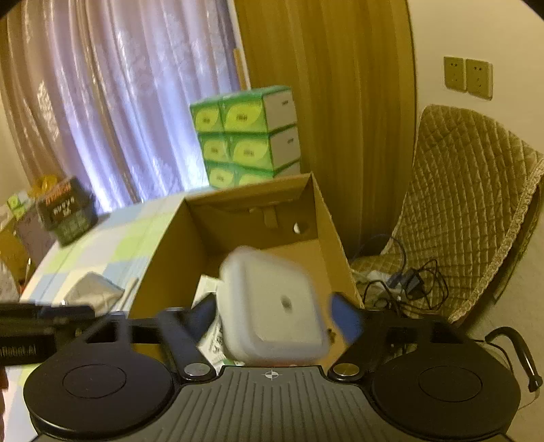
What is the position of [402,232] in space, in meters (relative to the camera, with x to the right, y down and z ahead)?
(0.439, -0.010, 0.771)

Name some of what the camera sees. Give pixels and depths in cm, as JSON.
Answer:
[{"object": "cardboard box", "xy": [163, 252], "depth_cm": 30.9}, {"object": "blurred white square box", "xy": [272, 306], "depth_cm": 11.1}]

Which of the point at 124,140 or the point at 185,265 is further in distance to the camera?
the point at 124,140

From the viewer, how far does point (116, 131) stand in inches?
50.29

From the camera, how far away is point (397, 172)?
777 mm

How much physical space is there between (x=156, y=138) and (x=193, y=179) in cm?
37.3

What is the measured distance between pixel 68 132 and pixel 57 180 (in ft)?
1.115

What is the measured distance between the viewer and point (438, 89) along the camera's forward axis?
0.505 metres

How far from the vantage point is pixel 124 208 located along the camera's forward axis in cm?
72.9

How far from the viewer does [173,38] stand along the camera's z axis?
1.042 m

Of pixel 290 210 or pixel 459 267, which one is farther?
pixel 459 267

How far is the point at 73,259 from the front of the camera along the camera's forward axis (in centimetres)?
55.4

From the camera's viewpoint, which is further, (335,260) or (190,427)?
(335,260)

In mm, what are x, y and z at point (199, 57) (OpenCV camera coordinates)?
(-397, -1001, 1133)

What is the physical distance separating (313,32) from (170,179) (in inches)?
52.17

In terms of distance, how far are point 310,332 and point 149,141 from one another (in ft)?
5.304

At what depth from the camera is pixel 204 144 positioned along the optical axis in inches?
24.62

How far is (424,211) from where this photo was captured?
63.8 cm
